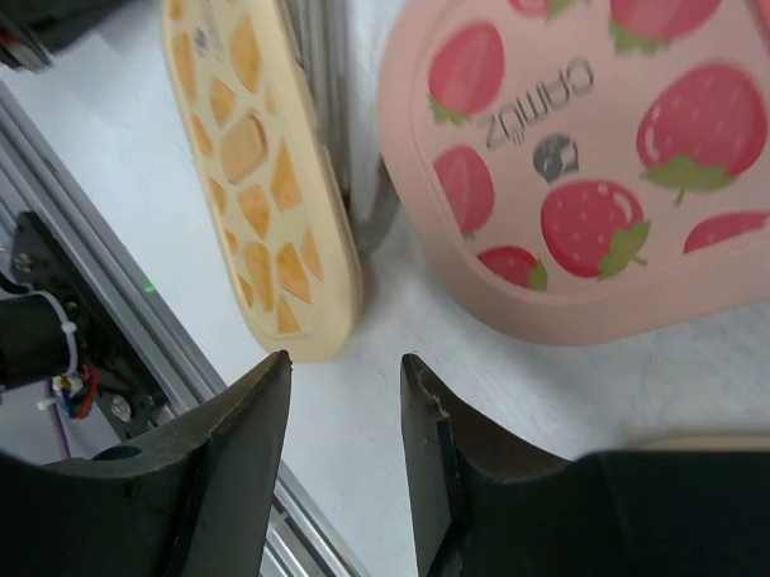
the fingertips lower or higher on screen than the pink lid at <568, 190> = lower
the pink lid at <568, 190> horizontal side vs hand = right
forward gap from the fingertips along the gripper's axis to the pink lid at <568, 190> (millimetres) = 14
